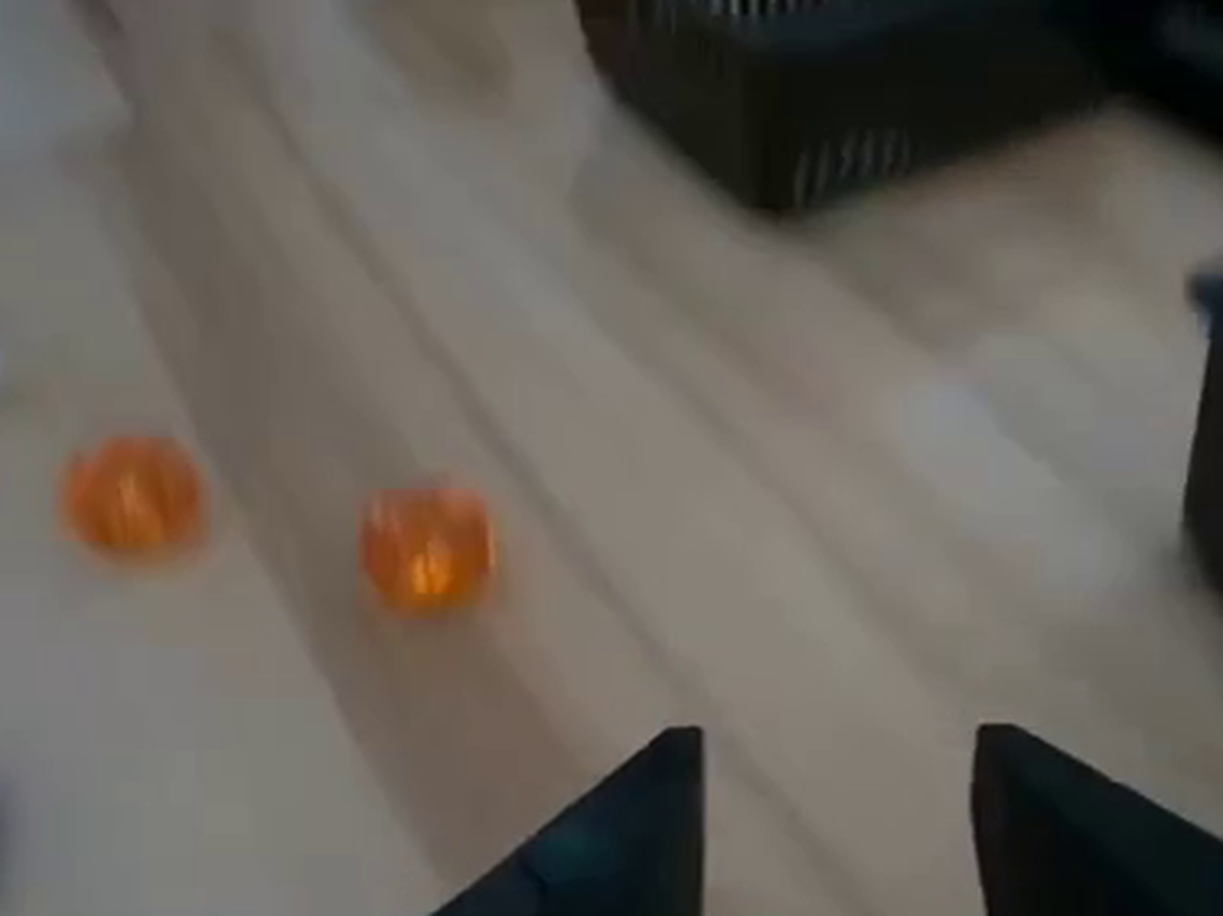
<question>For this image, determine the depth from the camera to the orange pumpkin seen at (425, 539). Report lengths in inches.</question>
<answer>Maybe 7.4 inches.</answer>
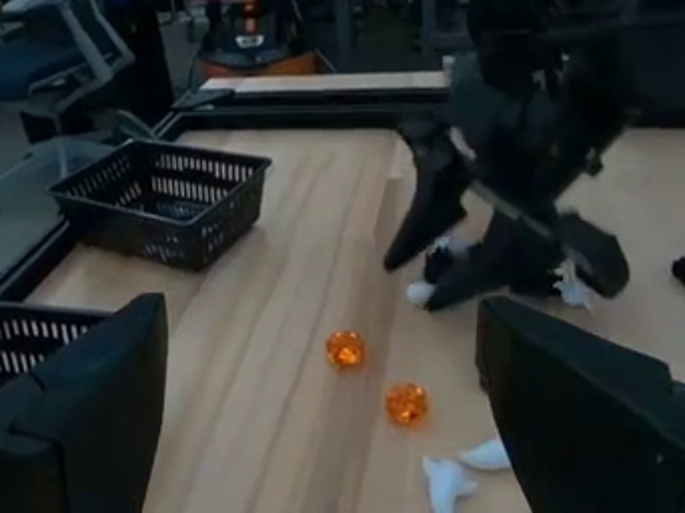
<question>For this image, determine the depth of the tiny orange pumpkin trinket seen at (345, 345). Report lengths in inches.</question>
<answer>Maybe 15.4 inches.</answer>
